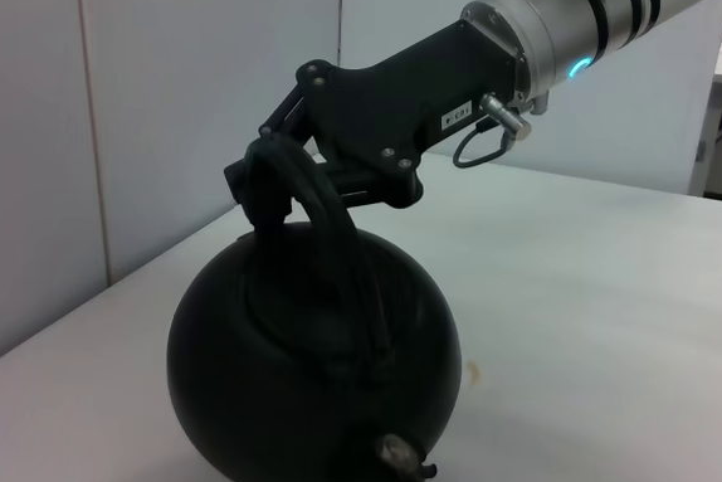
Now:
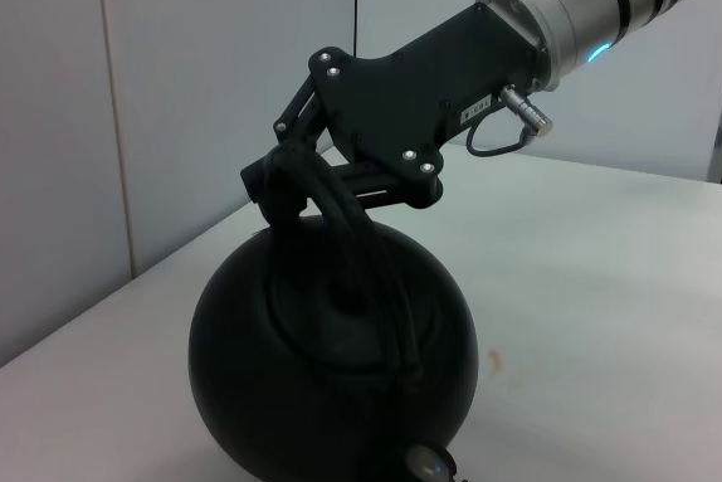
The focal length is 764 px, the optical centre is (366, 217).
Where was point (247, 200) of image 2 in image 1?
[230, 205]
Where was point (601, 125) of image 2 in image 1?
[584, 136]
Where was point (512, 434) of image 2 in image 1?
[492, 443]
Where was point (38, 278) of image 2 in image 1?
[12, 283]
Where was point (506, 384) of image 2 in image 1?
[487, 392]
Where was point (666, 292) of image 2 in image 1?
[647, 302]
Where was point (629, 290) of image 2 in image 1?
[611, 299]
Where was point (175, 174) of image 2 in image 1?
[155, 180]
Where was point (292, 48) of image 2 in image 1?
[276, 55]
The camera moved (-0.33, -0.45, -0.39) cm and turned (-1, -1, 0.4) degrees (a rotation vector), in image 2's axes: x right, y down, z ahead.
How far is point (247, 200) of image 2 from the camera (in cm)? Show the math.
Match in image 1: (230, 205)
Lens distortion: small
With the camera's turn undone = (230, 205) rotated by (1, 1, -0.4) degrees = (244, 193)
Shift in y = 193 - 200 = -7 px, too small to triangulate
Estimated depth ≈ 73.0 cm
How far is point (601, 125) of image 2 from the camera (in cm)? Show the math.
Match in image 1: (584, 136)
Lens distortion: small
With the camera's turn undone = (584, 136) rotated by (1, 1, -0.4) degrees = (598, 120)
Shift in y = 120 - 125 = -5 px, too small to triangulate
Estimated depth ≈ 82.7 cm
